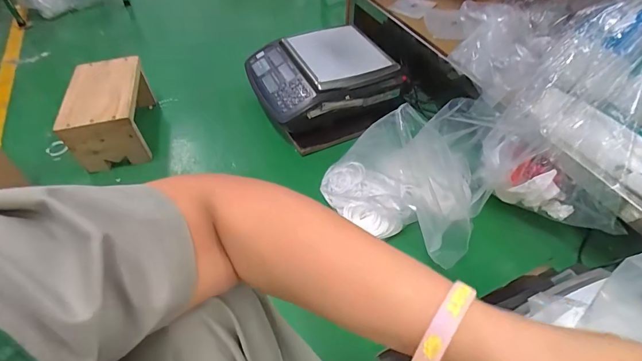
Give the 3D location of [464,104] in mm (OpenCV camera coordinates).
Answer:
(245, -130, 618)

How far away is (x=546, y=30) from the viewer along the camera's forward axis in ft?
2.765

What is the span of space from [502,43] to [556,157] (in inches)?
11.29

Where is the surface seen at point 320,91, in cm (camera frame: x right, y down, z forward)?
(-0.1, -23.1, 93.5)

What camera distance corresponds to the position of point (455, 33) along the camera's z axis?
3.408 feet

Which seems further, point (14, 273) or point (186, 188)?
point (186, 188)

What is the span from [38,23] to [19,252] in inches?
74.67

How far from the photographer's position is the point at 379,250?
22.5 centimetres

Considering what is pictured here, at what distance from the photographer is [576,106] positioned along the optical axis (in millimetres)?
634

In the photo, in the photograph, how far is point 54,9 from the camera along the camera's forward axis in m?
1.565

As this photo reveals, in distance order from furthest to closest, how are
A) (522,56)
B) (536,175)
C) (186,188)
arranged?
(522,56), (536,175), (186,188)

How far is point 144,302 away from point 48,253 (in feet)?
0.172

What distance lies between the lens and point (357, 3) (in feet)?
3.831

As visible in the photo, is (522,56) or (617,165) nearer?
(617,165)

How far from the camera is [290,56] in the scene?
1.019 meters

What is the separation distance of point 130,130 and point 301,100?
1.387ft

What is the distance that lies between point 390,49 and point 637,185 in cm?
85.3

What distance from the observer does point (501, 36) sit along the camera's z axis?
0.793 m

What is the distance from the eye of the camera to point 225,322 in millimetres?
265

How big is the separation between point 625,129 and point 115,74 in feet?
3.850

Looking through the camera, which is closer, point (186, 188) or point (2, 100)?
point (186, 188)

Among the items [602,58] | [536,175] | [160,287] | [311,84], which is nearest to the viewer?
[160,287]

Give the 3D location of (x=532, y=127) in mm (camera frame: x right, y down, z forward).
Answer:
(382, -96, 655)
